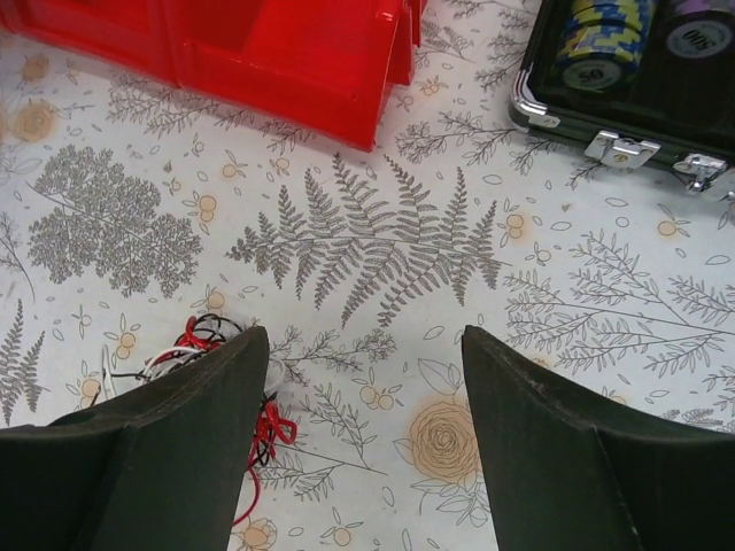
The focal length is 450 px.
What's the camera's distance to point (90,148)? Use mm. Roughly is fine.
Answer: The z-distance from the camera to point (90,148) is 291 mm.
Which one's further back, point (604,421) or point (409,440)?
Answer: Depth comparison of point (604,421) and point (409,440): the farther is point (409,440).
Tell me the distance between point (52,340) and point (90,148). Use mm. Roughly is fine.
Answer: Point (90,148) lies at a distance from point (52,340) of about 125 mm.
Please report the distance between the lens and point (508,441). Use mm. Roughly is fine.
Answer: The image puts point (508,441) at a depth of 102 mm.
